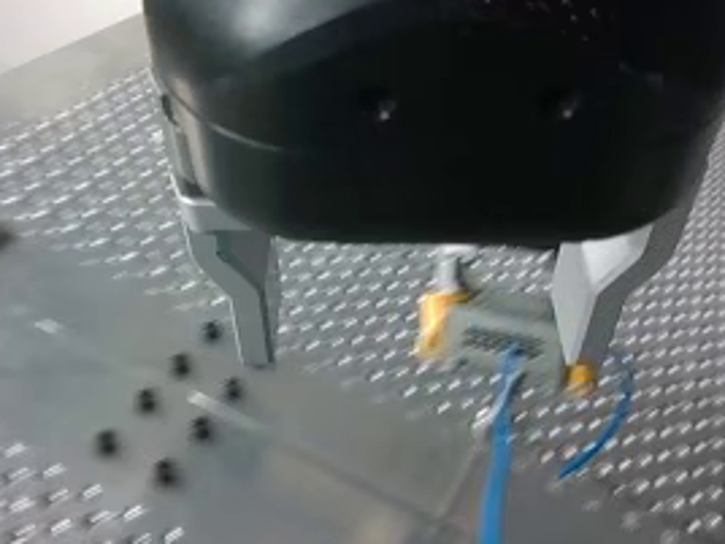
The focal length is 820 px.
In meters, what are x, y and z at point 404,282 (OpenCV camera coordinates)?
(0.027, 0.007, 0.521)

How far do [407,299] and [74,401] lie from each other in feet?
0.69

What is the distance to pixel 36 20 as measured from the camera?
5.947ft

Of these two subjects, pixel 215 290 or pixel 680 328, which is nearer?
pixel 215 290

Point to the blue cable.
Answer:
(493, 491)

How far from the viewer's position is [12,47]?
6.164ft

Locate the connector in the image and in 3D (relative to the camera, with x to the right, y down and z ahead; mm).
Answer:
(485, 342), at (44, 25, 295)

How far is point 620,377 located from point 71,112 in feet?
1.34

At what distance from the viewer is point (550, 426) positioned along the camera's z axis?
1.481 feet

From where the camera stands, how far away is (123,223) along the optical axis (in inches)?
19.56

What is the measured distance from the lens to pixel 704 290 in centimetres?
60.5

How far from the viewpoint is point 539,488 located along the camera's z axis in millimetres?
413

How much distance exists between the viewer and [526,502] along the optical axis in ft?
1.32

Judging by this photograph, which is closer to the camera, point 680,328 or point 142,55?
point 680,328

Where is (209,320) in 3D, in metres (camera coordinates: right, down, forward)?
(-0.084, 0.027, 0.449)

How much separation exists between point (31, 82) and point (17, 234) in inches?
7.21

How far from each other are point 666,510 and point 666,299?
199 mm

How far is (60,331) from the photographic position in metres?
0.41

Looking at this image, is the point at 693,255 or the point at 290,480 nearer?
the point at 290,480
